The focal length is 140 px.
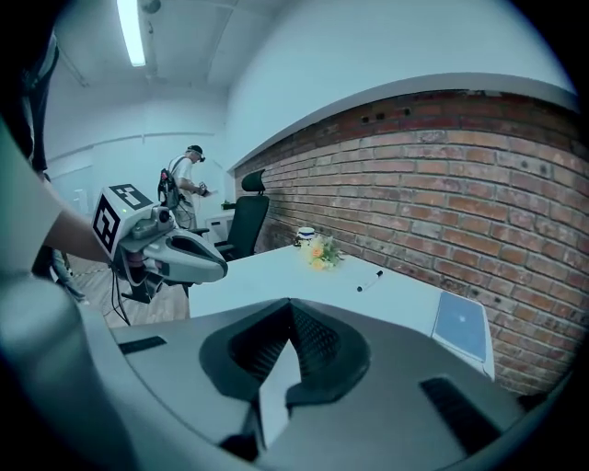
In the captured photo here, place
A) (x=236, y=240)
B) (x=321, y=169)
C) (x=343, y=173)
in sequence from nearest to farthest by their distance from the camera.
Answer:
1. (x=343, y=173)
2. (x=321, y=169)
3. (x=236, y=240)

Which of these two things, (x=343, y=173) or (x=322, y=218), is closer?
(x=343, y=173)

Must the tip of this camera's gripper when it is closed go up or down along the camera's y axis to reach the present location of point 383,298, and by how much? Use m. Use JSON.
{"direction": "down", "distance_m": 0.129}

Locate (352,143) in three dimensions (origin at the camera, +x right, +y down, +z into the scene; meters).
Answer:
(0.302, -0.443, 0.601)

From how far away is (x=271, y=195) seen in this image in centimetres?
134.1

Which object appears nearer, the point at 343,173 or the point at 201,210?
the point at 343,173

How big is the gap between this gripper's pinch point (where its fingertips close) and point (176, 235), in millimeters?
181

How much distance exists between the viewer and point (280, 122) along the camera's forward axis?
81.9 cm

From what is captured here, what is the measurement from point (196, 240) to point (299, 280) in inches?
12.78

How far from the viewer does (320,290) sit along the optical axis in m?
0.376

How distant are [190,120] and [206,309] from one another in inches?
115.63

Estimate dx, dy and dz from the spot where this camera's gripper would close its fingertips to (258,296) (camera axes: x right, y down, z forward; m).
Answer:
(-0.084, 0.122, 0.244)

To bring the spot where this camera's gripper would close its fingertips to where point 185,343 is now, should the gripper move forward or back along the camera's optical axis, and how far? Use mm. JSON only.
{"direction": "back", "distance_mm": 66}

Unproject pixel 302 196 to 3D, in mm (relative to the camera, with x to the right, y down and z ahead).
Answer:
(73, -252, 969)

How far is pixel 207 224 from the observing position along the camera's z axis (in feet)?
5.480

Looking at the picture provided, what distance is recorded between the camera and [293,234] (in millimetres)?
1121

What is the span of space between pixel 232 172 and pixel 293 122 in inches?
79.06

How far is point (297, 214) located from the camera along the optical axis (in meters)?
1.039

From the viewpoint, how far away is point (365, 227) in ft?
2.047

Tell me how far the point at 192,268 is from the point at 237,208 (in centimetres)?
121.4

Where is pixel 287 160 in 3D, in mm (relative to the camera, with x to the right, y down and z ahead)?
(-35, -573, 1046)

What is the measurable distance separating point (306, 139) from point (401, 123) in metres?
0.605

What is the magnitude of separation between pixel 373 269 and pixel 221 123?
3.056m

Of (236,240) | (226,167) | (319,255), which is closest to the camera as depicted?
(319,255)

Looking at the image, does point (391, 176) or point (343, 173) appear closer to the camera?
point (391, 176)

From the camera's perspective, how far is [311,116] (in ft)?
2.050

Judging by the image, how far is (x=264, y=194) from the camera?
1452 millimetres
